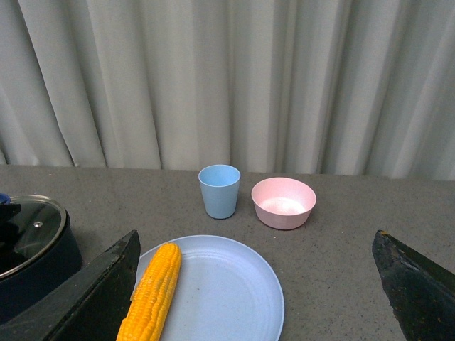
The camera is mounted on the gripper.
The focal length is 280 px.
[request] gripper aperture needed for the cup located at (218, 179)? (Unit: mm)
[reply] 64 mm
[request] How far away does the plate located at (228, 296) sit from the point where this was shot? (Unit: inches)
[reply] 15.3 in
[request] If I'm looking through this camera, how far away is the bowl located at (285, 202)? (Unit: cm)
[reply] 57.5 cm
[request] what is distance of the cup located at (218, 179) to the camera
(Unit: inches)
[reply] 22.0 in
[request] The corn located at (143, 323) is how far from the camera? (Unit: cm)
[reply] 30.5 cm
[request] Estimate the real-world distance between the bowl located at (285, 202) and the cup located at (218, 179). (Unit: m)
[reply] 0.143 m
